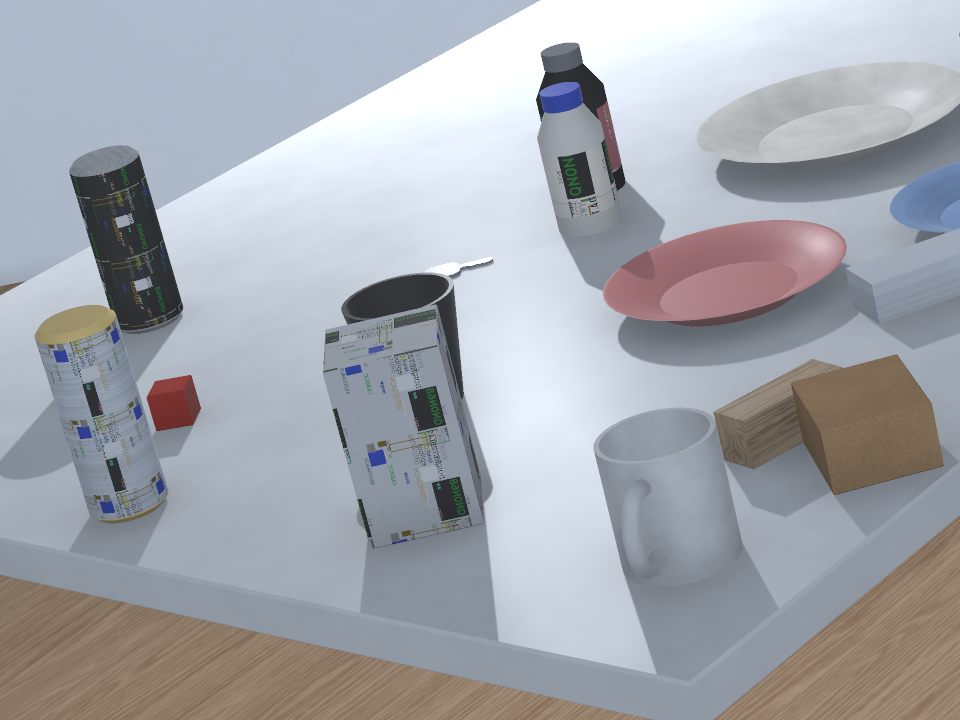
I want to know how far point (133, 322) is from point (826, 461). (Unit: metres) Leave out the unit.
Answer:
0.7
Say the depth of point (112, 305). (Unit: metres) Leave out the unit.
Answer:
2.3
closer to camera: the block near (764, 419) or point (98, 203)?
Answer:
block near (764, 419)
